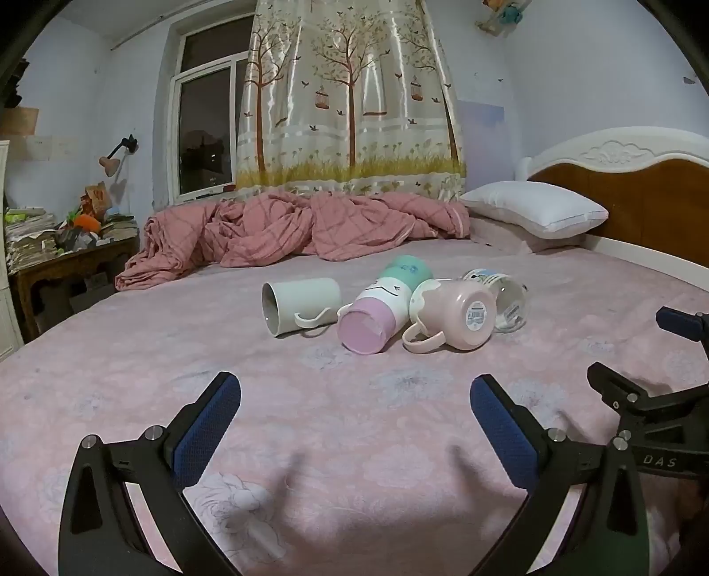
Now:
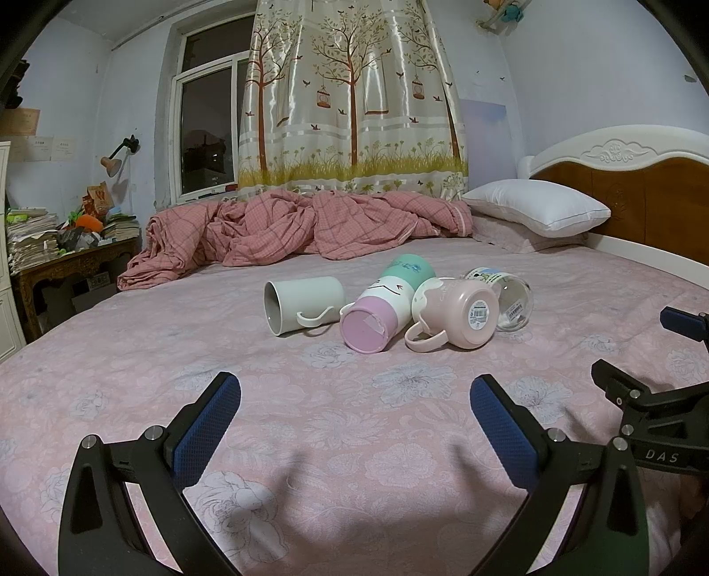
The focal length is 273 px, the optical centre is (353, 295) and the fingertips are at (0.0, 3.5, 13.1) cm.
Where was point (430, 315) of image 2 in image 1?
[428, 316]
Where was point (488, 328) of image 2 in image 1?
[485, 329]
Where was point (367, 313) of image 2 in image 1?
[365, 315]
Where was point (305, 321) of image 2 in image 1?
[303, 321]
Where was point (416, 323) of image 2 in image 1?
[414, 324]
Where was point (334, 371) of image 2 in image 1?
[332, 373]
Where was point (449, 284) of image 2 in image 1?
[446, 285]
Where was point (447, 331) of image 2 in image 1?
[445, 332]
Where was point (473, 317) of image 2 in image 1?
[470, 318]
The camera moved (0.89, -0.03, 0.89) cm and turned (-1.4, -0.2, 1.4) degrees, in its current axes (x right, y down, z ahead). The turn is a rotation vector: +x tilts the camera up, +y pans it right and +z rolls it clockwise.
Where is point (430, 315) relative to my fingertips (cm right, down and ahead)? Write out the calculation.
In image 1: (428, 316)
Lens distortion: small
Without the rotation = (428, 316) rotated by (1.4, 0.2, -1.4) degrees = (429, 307)
Parallax in y = 307 - 315 = -8 px, too small to triangulate
Depth by eye: about 32.2 cm
Right of the camera: about 9.4 cm
Down from the camera: about 2.3 cm
Offset = (right, down, depth) - fingertips = (9.4, 2.3, 32.2) - (0.0, 3.5, 13.1) = (9.4, -1.2, 19.1) cm
Would closing now pinch that exact spot? no
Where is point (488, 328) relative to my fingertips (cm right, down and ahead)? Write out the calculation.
In image 1: (485, 329)
Lens distortion: small
Without the rotation = (485, 329) rotated by (1.4, 0.2, -1.4) degrees = (487, 319)
Parallax in y = 319 - 328 = -9 px, too small to triangulate
Depth by eye: about 29.8 cm
Right of the camera: about 16.3 cm
Down from the camera: about 3.9 cm
Offset = (right, down, depth) - fingertips = (16.3, 3.9, 29.8) - (0.0, 3.5, 13.1) = (16.3, 0.4, 16.7) cm
Would closing now pinch that exact spot? no
